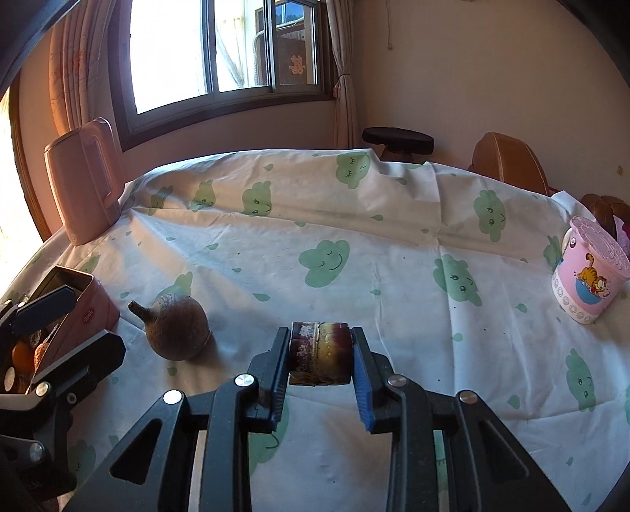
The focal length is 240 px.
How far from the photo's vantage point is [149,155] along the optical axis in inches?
33.93

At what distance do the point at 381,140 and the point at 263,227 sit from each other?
177.1 centimetres

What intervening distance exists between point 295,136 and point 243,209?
5.426 feet

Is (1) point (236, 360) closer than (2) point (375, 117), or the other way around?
(1) point (236, 360)

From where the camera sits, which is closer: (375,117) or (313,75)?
(313,75)

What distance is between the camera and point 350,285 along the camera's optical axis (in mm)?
198

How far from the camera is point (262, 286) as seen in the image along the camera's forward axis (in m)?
0.200

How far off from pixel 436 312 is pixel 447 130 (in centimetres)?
228.4

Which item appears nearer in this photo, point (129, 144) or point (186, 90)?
point (129, 144)

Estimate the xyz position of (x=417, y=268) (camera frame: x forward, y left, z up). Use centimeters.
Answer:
(21.0, -9.2, 0.3)

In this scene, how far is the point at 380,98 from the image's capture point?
6.007 ft

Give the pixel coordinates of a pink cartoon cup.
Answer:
(587, 276)

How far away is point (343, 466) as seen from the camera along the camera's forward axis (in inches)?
3.80

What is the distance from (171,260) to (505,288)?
0.345 m

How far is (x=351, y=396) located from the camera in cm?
12.9

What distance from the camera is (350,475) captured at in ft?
0.303

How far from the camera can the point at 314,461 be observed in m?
0.100

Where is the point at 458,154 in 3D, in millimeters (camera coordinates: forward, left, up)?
(1764, -1302, 1073)
